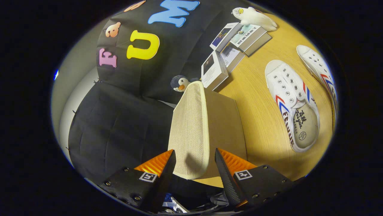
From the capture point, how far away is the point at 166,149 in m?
0.876

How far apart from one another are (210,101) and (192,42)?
0.652m

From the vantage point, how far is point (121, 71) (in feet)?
2.486

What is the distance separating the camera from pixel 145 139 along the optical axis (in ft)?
2.687

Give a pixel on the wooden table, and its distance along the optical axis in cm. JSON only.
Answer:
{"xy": [257, 125], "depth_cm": 22.8}

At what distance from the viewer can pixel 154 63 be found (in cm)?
72.8

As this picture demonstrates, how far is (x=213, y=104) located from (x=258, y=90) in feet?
0.519

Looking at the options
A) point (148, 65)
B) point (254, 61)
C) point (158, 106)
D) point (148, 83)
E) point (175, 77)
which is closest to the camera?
point (254, 61)

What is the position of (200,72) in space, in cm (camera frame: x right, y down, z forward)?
(5.4, -39.6, 81.5)

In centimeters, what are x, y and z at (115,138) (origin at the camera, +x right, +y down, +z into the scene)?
(-71.8, 27.4, 64.9)

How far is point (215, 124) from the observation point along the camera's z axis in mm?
206

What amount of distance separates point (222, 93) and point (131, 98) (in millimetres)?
975

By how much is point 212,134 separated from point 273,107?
6.98 inches

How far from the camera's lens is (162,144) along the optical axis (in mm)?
888

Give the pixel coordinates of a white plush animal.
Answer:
(254, 17)

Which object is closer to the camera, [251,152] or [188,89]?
[251,152]

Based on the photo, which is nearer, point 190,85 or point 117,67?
point 190,85

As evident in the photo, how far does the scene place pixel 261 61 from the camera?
23.3 cm

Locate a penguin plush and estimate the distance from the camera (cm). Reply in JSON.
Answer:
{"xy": [180, 83], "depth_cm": 50.6}

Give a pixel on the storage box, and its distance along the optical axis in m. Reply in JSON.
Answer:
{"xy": [226, 129], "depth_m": 0.221}

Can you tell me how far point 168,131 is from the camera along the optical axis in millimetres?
994
